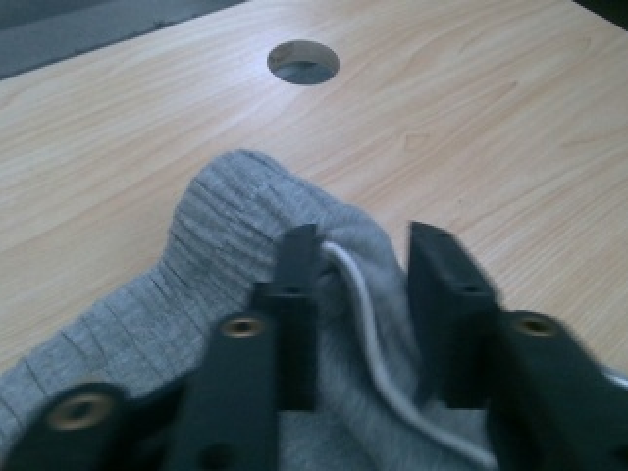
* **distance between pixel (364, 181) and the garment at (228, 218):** 3.9 inches.
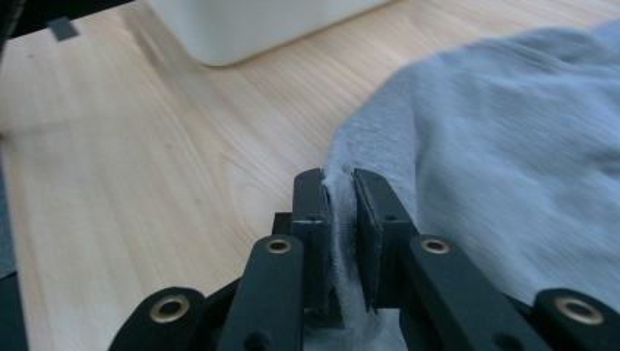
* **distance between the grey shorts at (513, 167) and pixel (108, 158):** 10.5 inches.
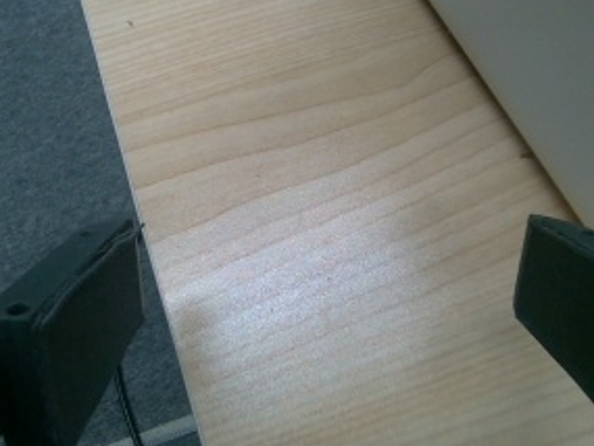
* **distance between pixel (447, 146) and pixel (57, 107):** 35.7 inches.
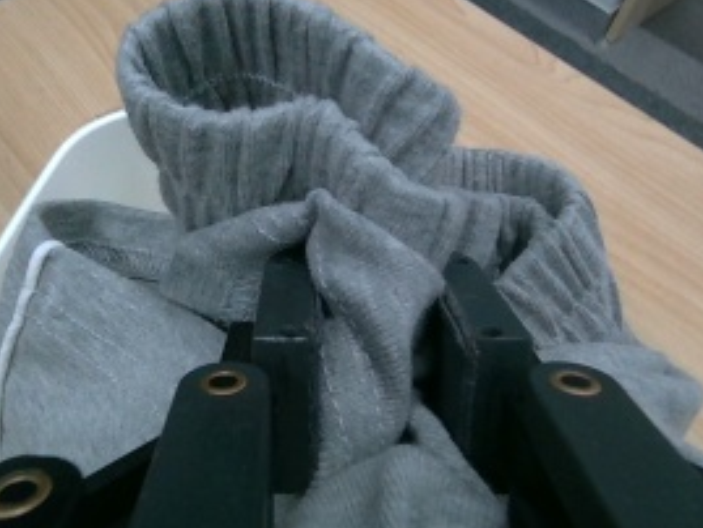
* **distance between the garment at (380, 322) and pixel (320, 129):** 1.4 inches.
